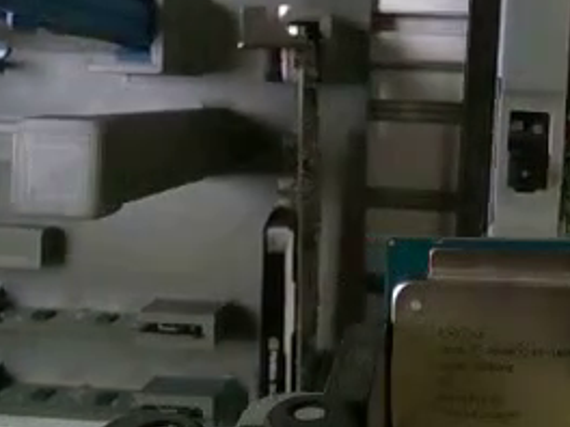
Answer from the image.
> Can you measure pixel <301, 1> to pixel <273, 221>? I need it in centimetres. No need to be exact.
Approximately 11 centimetres.
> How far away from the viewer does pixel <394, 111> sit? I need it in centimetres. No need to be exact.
Roughly 38 centimetres from the viewpoint.
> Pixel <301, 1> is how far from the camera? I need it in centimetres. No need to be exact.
Roughly 37 centimetres from the viewpoint.
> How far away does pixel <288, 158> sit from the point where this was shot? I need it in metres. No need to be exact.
Depth: 0.38 metres.
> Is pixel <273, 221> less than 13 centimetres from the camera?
No.
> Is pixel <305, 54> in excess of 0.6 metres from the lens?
No.
